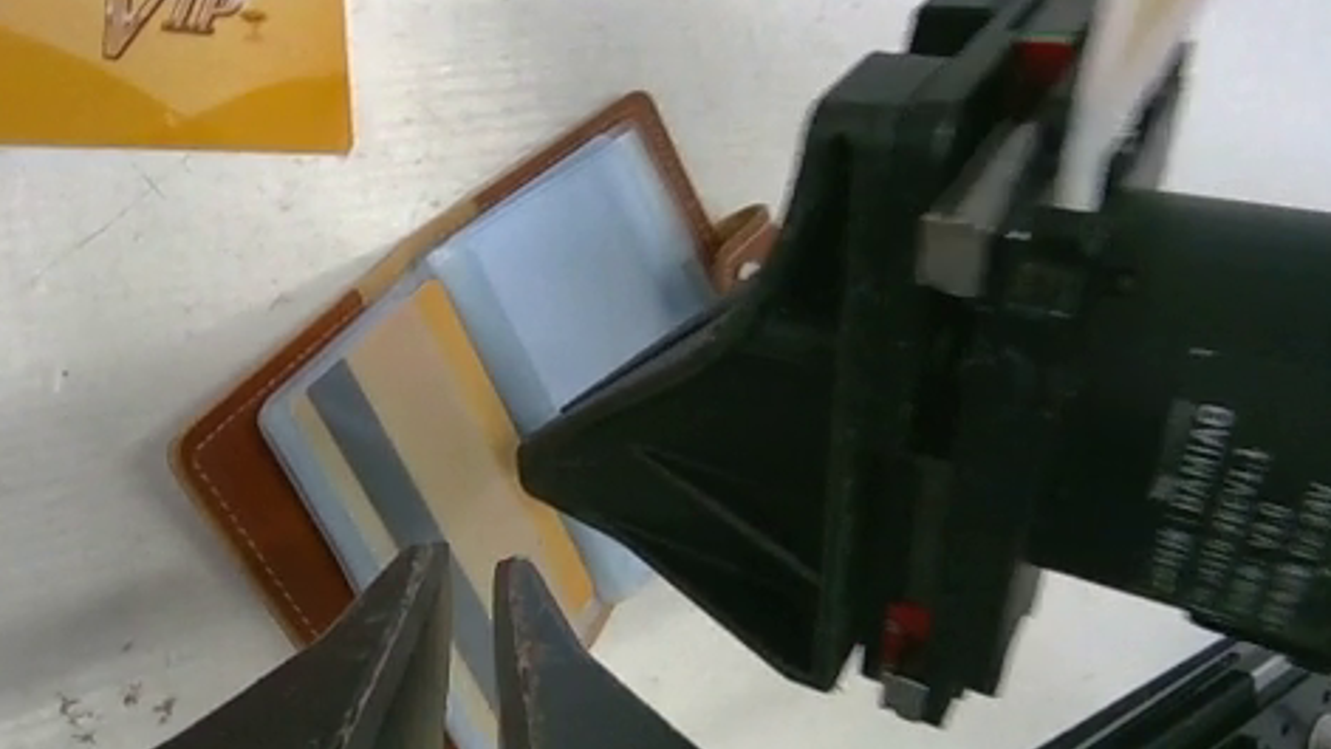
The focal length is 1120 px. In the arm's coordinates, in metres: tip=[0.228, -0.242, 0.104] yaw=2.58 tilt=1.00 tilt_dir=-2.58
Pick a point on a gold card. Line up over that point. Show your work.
Gold card: at (89, 1)
Where the gripper would land: (252, 527)
Gap right in the picture ≈ -0.030 m
Gap up in the picture ≈ 0.099 m
Picture right, in the arm's axes = (cos(yaw), sin(yaw)) = (cos(2.58), sin(2.58)) = (-0.846, 0.533)
Picture up, in the arm's axes = (-sin(yaw), cos(yaw)) = (-0.533, -0.846)
Move = gap right × picture right + gap up × picture up = -0.030 × (-0.846, 0.533) + 0.099 × (-0.533, -0.846) = (-0.027, -0.100) m
New position = tip + move = (0.228, -0.242) + (-0.027, -0.100) = (0.201, -0.342) m
Length of the move = √((-0.027)² + (-0.100)²) = 0.104 m
Lined up already (within 0.02 m)? 0.104 ≥ 0.02, so no
